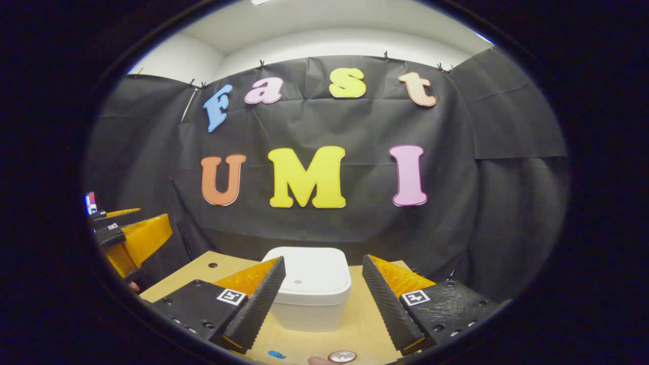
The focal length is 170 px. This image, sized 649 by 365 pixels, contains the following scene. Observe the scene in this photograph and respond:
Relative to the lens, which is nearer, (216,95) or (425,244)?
(425,244)

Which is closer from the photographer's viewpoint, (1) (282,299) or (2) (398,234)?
(1) (282,299)

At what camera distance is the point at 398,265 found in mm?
645

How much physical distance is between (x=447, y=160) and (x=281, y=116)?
82.8cm

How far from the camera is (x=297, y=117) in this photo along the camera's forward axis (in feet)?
2.261

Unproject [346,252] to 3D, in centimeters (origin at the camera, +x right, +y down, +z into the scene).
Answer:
(9.0, 33.1, 67.0)

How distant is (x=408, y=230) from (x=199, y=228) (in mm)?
1117

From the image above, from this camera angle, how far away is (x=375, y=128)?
65.8 centimetres

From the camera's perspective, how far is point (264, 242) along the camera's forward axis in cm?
67.7

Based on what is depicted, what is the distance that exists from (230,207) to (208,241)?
1.066ft

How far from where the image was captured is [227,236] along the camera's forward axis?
0.686m

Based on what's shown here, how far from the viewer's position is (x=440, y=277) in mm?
620

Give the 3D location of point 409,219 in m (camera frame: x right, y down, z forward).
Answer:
(0.374, 0.162, 0.639)

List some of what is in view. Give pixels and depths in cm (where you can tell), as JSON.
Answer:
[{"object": "white desktop bin", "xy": [312, 296], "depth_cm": 22.3}, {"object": "pop can", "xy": [342, 356]}, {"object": "wooden table", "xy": [365, 324]}]

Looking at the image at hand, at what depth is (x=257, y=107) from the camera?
2.269ft

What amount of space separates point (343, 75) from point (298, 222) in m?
0.878

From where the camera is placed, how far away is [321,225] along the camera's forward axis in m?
0.668

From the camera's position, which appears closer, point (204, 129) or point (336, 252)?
point (336, 252)
